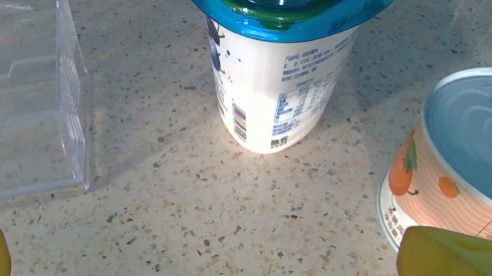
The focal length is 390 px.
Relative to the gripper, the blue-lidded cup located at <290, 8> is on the right.
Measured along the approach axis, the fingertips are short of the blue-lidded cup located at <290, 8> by 0.066 m.
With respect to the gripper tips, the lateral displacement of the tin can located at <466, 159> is 0.091 m to the right.
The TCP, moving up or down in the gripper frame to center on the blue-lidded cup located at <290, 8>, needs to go 0.042 m up.
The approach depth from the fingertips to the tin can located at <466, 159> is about 0.044 m.
